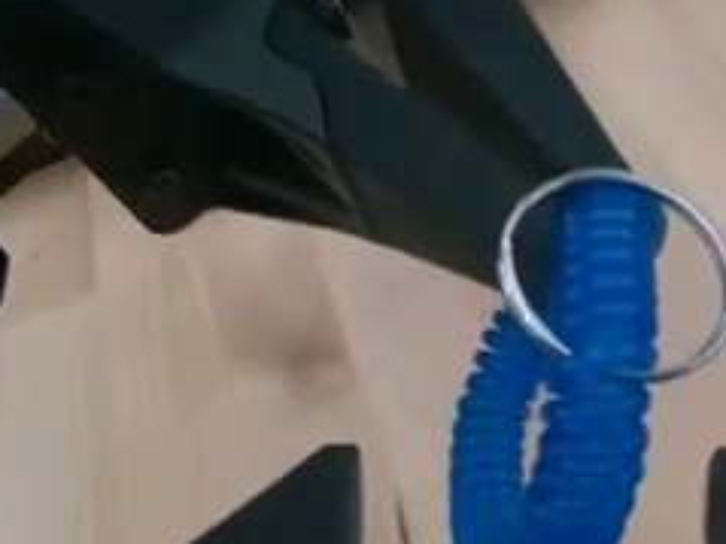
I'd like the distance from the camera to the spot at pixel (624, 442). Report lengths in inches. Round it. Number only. 3
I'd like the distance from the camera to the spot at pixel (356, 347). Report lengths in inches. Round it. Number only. 14
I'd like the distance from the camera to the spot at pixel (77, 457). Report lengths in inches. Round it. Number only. 14
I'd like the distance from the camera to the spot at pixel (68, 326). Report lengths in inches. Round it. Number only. 16
